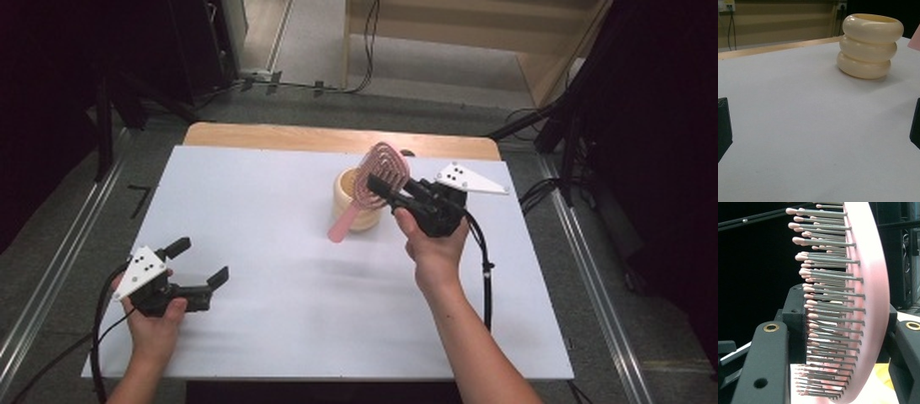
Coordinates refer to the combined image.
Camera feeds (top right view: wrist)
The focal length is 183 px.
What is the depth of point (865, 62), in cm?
32.1
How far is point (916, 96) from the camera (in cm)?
30.0
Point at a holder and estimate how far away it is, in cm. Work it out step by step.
Position in the image: (869, 46)
Edge pixels: (839, 41), (896, 51)
Size in pixels = sqrt((896 - 839)^2 + (51 - 41)^2) = 58 px
Real size ≈ 9.8 cm
Distance from the camera = focal length * real size / size in pixels = 183 * 9.8 / 58 = 30.9 cm
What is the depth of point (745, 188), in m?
0.152
